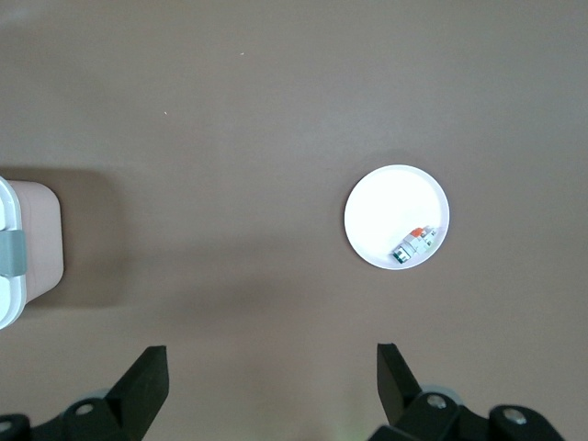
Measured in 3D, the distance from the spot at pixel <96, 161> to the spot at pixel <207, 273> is 279mm.
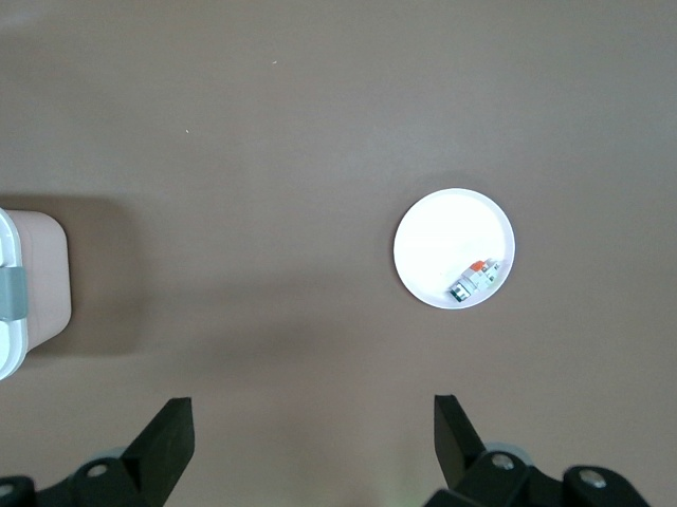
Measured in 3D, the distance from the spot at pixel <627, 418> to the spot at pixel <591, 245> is 299mm.
